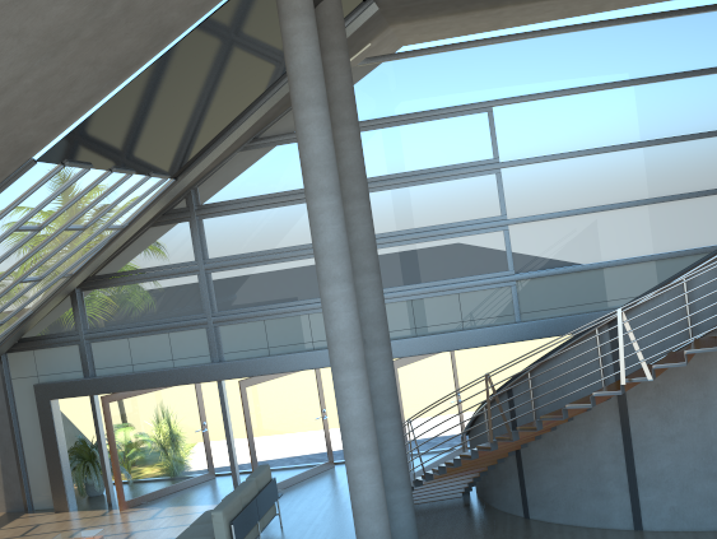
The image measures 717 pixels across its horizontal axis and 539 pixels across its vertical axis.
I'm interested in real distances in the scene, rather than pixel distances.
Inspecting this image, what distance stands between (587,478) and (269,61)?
667 centimetres

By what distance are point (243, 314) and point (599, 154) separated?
6216 millimetres

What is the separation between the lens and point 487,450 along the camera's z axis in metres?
13.1

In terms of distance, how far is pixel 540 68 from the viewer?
17.9m

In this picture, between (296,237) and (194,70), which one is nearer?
(194,70)

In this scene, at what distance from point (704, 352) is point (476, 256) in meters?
5.74

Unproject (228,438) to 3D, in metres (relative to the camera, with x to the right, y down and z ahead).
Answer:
(-2.17, 2.82, 18.66)

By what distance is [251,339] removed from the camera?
60.9 ft

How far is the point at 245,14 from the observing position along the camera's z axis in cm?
1255

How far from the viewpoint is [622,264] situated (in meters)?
17.8

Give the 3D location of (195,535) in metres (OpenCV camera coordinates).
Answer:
(-2.14, 3.49, 14.63)

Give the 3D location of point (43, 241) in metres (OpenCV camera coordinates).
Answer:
(-4.26, -0.37, 15.34)

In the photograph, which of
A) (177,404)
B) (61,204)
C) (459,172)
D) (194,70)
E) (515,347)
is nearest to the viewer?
(194,70)

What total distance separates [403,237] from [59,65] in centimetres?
839

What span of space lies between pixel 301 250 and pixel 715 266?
8.21m

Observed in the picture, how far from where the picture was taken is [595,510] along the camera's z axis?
13.6 meters

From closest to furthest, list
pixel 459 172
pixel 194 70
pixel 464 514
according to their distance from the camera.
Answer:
1. pixel 194 70
2. pixel 464 514
3. pixel 459 172

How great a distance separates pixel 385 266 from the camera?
18.1m

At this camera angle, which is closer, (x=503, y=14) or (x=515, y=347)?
(x=503, y=14)

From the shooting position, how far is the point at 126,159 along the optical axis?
1450cm

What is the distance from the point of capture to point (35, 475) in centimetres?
1993

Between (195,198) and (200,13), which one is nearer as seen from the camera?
(200,13)

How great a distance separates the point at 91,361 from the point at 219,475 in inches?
131
